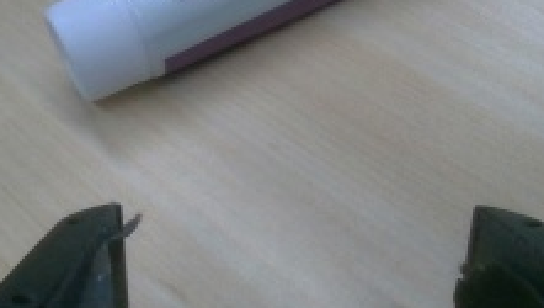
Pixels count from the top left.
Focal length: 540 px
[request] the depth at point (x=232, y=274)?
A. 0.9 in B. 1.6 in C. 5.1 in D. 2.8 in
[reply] C
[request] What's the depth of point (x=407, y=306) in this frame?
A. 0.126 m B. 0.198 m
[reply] A
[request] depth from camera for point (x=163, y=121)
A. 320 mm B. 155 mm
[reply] B
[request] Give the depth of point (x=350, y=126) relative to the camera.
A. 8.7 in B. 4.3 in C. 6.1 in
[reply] C
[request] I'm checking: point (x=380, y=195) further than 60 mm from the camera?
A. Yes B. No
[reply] A
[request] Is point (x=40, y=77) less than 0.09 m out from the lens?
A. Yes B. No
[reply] B
